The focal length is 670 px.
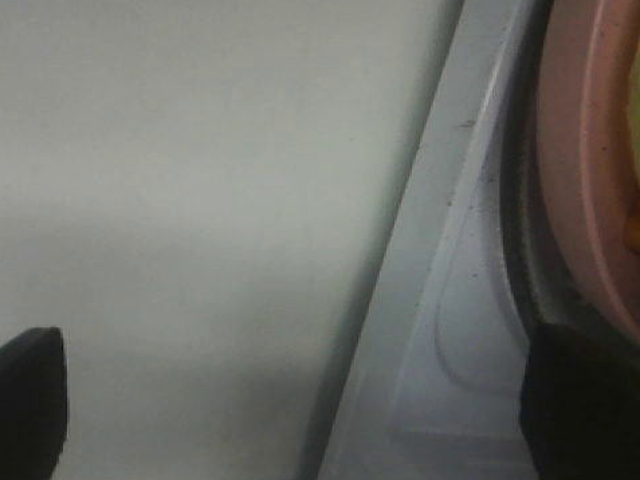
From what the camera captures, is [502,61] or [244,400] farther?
[244,400]

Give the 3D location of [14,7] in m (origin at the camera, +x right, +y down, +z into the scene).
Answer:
(-0.092, -0.070, 0.197)

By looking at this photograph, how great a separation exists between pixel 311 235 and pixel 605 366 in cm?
16.2

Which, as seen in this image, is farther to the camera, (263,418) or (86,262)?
(263,418)

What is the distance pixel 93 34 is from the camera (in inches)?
8.18

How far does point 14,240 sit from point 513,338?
0.18 metres

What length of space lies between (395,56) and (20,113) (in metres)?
0.14

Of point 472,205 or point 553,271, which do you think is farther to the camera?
point 553,271

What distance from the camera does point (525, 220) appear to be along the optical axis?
0.776 feet

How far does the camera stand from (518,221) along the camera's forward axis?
23.6 cm

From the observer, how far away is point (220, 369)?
0.25m

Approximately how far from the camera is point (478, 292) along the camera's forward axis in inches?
9.46

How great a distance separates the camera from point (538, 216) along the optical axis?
23.9 cm

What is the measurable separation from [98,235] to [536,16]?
16.1 cm

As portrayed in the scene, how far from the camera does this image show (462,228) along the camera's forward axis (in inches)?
8.90

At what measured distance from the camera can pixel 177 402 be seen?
0.25m

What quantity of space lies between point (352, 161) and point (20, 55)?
121 mm

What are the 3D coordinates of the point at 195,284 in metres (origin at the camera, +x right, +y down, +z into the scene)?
(-0.045, 0.016, 0.241)

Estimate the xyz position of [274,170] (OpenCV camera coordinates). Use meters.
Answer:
(-0.017, -0.025, 0.244)

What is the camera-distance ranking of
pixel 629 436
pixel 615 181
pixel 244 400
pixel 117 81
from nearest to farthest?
pixel 629 436
pixel 117 81
pixel 615 181
pixel 244 400

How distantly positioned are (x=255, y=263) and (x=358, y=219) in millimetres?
45

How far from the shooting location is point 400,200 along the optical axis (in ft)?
0.89

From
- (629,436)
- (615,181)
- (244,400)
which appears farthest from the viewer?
(244,400)
